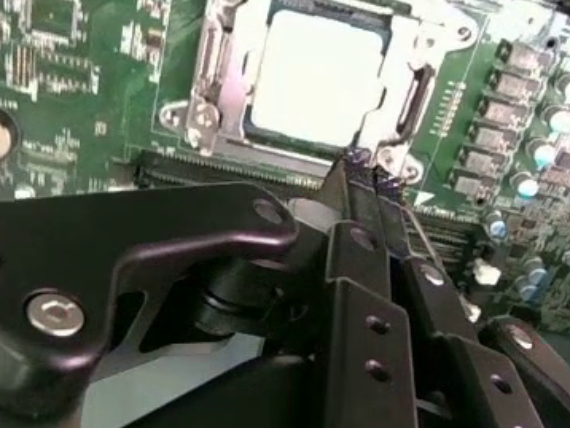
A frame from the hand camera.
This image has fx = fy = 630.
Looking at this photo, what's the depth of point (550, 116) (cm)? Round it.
Around 23 cm.
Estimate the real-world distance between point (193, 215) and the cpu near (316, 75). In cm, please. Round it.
13 cm
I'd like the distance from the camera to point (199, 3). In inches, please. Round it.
I'd say 9 in.
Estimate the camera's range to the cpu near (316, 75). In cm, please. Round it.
Roughly 22 cm from the viewpoint.
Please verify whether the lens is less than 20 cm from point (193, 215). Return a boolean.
True
